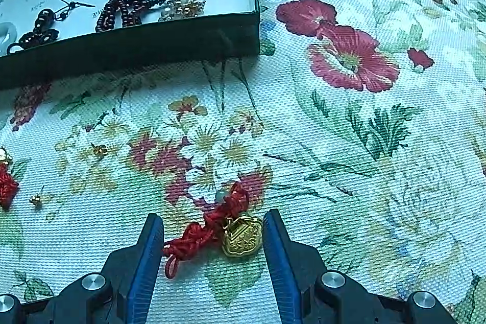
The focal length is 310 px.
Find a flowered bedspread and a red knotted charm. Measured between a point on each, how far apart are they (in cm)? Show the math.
Flowered bedspread: at (427, 132), depth ≈ 15.2 cm
Red knotted charm: at (197, 236), depth ≈ 13.1 cm
Difference in the image plane ≈ 13.9 cm
Depth difference = 15.2 - 13.1 = 2.1 cm
Straight-line distance = √(difference in the image plane² + depth difference²) = √(13.9² + 2.1²) = 14.1 cm
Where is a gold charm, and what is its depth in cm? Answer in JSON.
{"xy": [242, 236], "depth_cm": 13.3}
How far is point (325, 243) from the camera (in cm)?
13.3
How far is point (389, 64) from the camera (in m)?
0.180
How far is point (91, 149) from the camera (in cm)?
17.7
